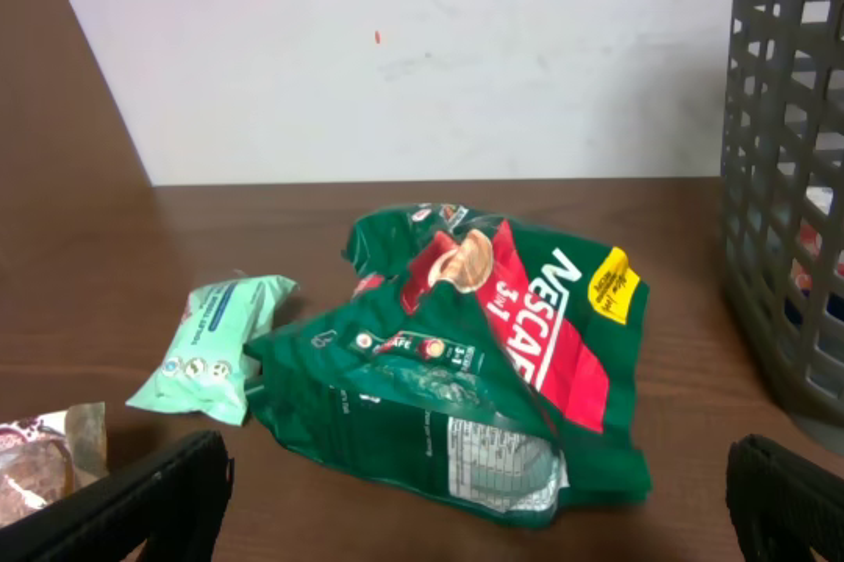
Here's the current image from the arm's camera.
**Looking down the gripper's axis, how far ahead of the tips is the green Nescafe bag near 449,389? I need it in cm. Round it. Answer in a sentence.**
That'd be 12 cm.

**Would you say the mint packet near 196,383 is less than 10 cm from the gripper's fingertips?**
no

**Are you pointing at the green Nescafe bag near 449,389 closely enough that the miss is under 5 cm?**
no

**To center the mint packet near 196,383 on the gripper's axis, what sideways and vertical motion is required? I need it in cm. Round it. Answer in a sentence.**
Move the gripper 18 cm left and 13 cm down.

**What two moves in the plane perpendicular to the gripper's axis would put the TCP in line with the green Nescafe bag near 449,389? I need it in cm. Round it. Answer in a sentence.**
It's 1 cm left and 7 cm down.

